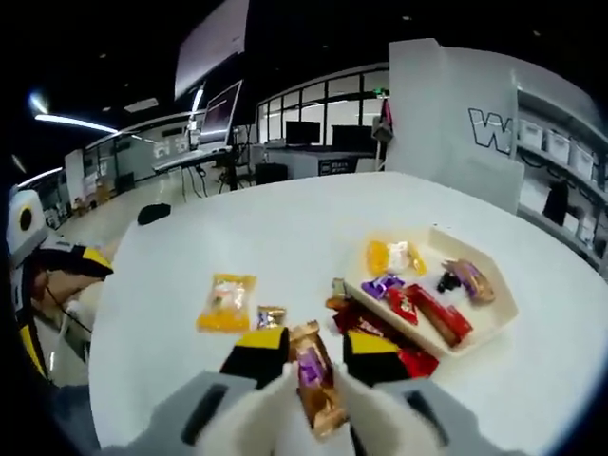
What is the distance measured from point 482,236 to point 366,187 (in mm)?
379

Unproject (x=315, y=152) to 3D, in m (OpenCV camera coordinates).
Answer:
(0.023, -0.933, 1.999)

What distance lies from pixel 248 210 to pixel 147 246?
225 mm

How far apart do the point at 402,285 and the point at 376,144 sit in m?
2.556

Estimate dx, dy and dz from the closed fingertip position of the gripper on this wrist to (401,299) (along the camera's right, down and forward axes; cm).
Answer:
(6.8, -0.1, 3.5)

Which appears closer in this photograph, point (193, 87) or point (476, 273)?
point (476, 273)

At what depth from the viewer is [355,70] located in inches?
102.91

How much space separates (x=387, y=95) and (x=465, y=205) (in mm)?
3154

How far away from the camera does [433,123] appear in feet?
5.695

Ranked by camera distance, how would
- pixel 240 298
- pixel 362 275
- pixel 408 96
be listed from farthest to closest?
pixel 408 96
pixel 362 275
pixel 240 298

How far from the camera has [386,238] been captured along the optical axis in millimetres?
251

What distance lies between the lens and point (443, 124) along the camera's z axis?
1673mm

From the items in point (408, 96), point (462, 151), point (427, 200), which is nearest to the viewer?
point (427, 200)

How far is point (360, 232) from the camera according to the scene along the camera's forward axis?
1.074 feet

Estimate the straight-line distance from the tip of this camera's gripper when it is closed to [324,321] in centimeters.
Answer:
4.5

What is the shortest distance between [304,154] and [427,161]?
147.1 centimetres

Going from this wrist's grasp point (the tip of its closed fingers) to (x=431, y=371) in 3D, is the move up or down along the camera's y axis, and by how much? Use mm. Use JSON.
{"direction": "down", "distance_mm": 47}

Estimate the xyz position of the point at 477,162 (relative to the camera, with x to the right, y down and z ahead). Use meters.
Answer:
(1.821, -0.852, 1.539)

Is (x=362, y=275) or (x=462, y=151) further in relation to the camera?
(x=462, y=151)

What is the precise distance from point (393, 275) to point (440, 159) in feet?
7.801

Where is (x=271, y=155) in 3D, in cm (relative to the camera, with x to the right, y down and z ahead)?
(-59.7, -118.3, 258.7)

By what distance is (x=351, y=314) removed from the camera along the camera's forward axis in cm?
16.0

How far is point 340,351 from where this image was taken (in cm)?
14.1

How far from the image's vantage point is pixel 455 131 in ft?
5.290

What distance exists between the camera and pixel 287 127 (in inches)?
93.91

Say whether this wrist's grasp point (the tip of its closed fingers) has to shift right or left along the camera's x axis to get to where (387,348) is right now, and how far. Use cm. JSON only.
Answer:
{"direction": "right", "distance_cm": 2.3}

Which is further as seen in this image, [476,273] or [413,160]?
[413,160]
